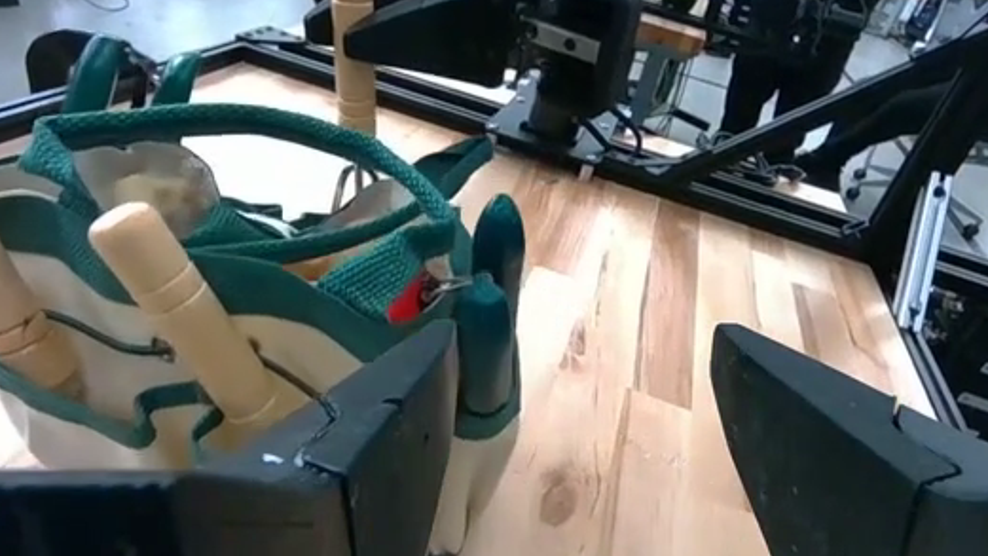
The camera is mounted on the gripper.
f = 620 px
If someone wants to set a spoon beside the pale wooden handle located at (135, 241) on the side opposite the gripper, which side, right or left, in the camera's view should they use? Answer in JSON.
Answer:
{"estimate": "left"}
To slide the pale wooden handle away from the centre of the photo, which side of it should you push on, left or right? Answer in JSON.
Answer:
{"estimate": "right"}
